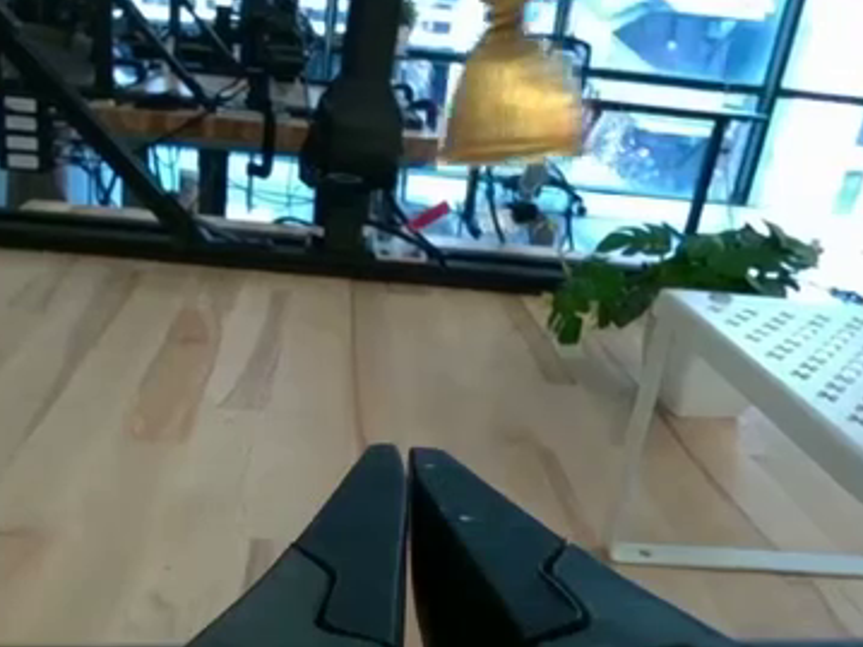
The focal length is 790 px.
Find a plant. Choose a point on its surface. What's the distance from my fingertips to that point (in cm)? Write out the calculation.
Where the fingertips would meet: at (424, 489), depth ≈ 10.9 cm
Plant: at (739, 260), depth ≈ 48.6 cm
Ahead = object depth - fingertip depth = 48.6 - 10.9 = 37.7 cm
Right of the fingertips ≈ 23.3 cm
Down from the fingertips ≈ -7.8 cm
Total distance = √(ahead² + right² + down²) = √(37.7² + 23.3² + (-7.8)²) = 45.0 cm
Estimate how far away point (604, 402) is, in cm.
56.3
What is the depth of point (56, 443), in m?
0.439
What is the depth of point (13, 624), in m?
0.312
